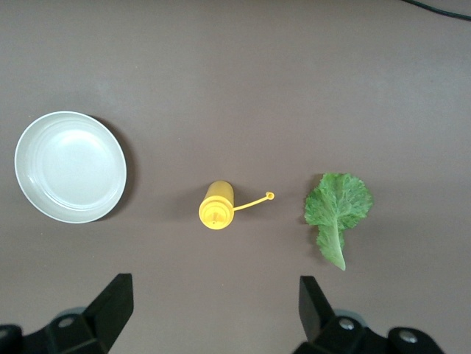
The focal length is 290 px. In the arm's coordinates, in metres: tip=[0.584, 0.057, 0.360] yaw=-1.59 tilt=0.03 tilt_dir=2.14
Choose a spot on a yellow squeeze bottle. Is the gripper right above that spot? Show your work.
Yellow squeeze bottle: at (216, 208)
Going straight down, the gripper lands at: (234, 184)
Error right in the image ≈ -0.020 m
Error up in the image ≈ -0.008 m
Image right, in the arm's axes = (cos(yaw), sin(yaw)) = (cos(-1.59), sin(-1.59)) = (-0.019, -1.000)
Image up, in the arm's axes = (-sin(yaw), cos(yaw)) = (1.000, -0.019)
Move = error right · image right + error up · image up = -0.020 · (-0.019, -1.000) + (-0.008) · (1.000, -0.019) = (-0.008, 0.020) m
Goal = tip + move = (0.584, 0.057) + (-0.008, 0.020) = (0.576, 0.077) m
Distance to move = √((-0.008)² + 0.020²) = 0.022 m
Lined up (within 0.02 m)? 0.022 ≥ 0.02, so no
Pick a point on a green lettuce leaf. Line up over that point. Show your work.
Green lettuce leaf: at (341, 200)
Going straight down, the gripper lands at: (234, 184)
Error right in the image ≈ 0.189 m
Error up in the image ≈ -0.028 m
Image right, in the arm's axes = (cos(yaw), sin(yaw)) = (cos(-1.59), sin(-1.59)) = (-0.019, -1.000)
Image up, in the arm's axes = (-sin(yaw), cos(yaw)) = (1.000, -0.019)
Move = error right · image right + error up · image up = 0.189 · (-0.019, -1.000) + (-0.028) · (1.000, -0.019) = (-0.032, -0.188) m
Goal = tip + move = (0.584, 0.057) + (-0.032, -0.188) = (0.552, -0.131) m
Distance to move = √((-0.032)² + (-0.188)²) = 0.191 m
Lined up already (within 0.02 m)? 0.191 ≥ 0.02, so no
